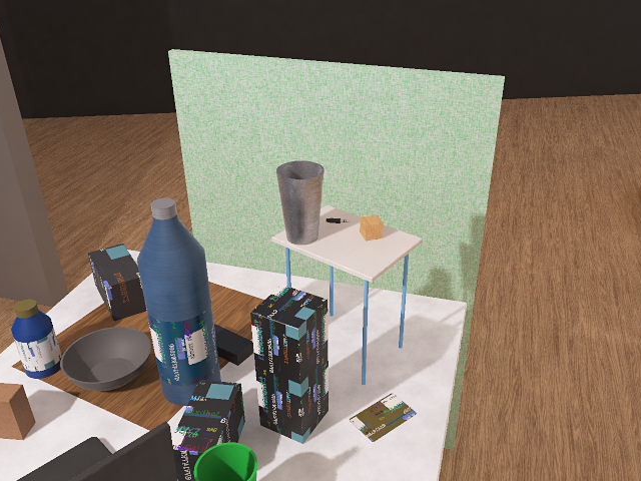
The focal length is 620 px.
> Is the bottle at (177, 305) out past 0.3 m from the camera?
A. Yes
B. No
A.
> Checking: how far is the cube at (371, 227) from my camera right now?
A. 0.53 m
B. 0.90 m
B.
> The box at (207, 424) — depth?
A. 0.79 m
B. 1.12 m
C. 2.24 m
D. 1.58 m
A.
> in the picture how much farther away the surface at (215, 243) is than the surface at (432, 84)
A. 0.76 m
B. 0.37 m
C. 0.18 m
B.
